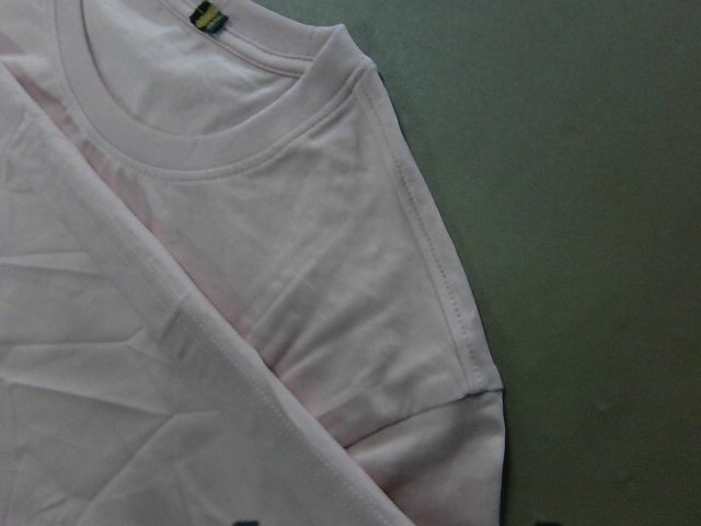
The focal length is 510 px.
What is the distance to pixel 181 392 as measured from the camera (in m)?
0.210

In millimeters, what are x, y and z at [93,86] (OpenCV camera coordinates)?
(-125, -85, 244)

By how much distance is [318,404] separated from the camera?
0.195 m

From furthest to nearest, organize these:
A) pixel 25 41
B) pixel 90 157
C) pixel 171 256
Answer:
pixel 25 41 → pixel 90 157 → pixel 171 256

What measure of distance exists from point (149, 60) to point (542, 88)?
6.88 inches

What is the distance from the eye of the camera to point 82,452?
221mm

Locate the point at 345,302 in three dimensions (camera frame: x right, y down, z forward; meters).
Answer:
(-0.002, 0.016, 0.196)

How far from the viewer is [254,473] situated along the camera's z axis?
19.7cm

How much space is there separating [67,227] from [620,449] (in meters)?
0.245

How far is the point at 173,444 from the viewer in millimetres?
208

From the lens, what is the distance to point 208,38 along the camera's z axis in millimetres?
228

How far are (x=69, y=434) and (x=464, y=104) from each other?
219 millimetres

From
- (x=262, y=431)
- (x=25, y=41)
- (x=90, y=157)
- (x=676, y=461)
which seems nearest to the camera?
(x=676, y=461)

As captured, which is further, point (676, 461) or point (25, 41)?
point (25, 41)

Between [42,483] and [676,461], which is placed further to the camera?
[42,483]

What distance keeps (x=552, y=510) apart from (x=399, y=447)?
0.054 m

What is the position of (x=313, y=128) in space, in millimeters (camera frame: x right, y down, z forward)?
(-16, -55, 209)

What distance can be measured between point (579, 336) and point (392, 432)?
0.074 meters

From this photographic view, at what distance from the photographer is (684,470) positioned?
0.160 m

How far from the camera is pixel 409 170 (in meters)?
0.195

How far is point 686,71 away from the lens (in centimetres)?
17.5

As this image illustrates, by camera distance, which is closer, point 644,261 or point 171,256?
point 644,261

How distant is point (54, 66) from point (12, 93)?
2.7cm
